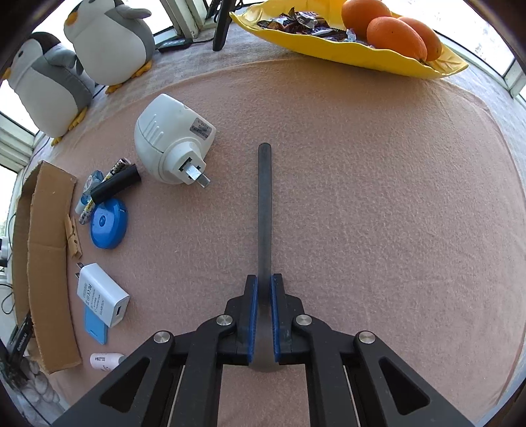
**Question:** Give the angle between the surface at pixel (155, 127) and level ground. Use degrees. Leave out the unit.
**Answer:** 13

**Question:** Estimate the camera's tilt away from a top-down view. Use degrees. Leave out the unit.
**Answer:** 17

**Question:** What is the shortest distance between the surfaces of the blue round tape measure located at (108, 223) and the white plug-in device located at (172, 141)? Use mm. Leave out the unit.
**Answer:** 58

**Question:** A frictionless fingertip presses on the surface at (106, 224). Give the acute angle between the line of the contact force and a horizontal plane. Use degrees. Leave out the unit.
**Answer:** 88

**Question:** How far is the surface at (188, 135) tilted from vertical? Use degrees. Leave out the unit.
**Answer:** 9

